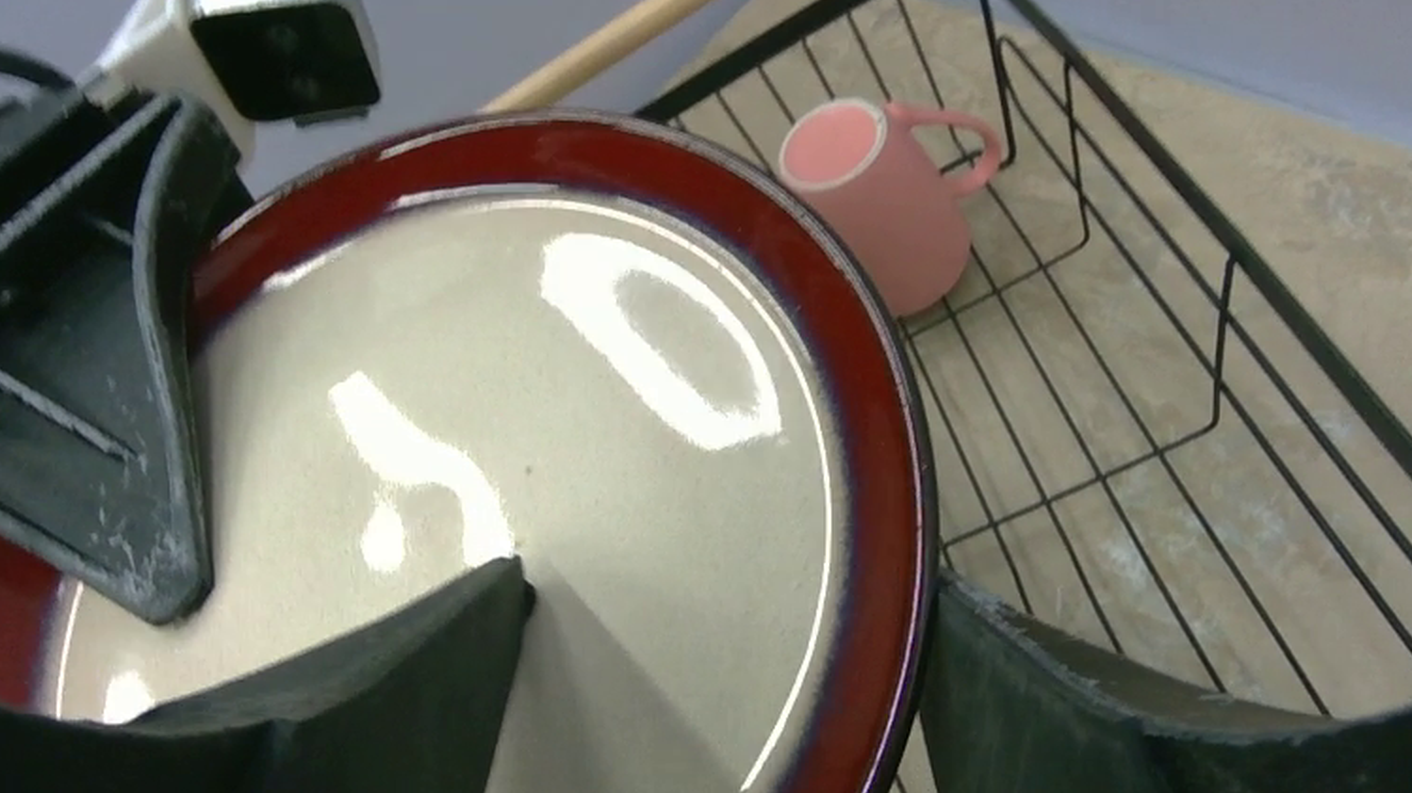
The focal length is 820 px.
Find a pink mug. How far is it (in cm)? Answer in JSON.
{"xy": [854, 164], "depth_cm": 38.5}
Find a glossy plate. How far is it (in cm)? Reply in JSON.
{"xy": [551, 360], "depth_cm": 16.5}
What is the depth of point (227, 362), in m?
0.19
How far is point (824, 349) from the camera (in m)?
0.14
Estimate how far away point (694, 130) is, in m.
0.67
